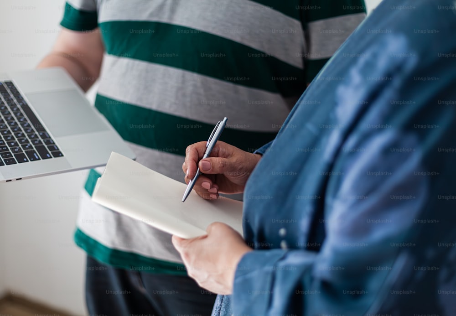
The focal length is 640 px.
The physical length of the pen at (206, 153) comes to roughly 13.3 centimeters.
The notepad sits 86.1 centimeters from the camera.
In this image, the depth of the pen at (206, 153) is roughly 91.2 centimeters.
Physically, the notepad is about 20.2 centimeters in length.
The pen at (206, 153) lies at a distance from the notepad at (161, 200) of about 10.1 centimeters.
